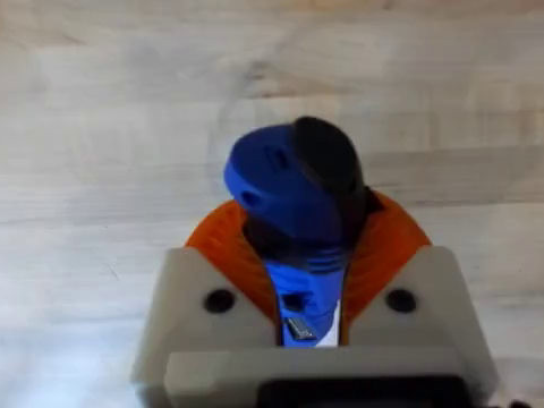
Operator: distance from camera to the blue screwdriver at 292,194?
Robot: Approximately 139 mm.
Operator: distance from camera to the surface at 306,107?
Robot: Approximately 341 mm.
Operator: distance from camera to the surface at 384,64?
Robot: Approximately 328 mm.
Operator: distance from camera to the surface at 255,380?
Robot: Approximately 95 mm.
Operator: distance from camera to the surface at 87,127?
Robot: Approximately 359 mm.
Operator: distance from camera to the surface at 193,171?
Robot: Approximately 361 mm.
